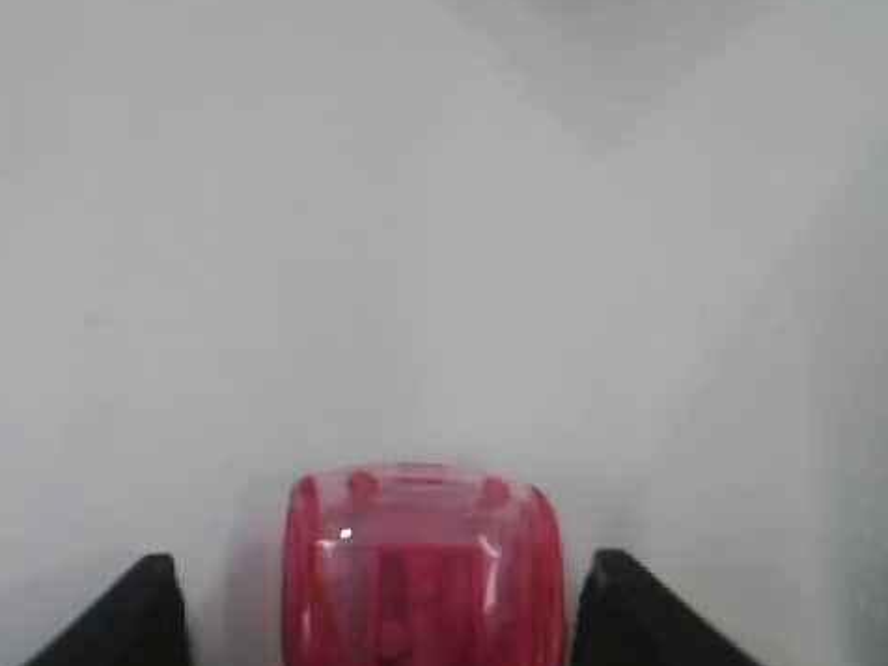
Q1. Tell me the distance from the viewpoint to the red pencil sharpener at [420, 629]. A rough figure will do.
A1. around 0.12 metres

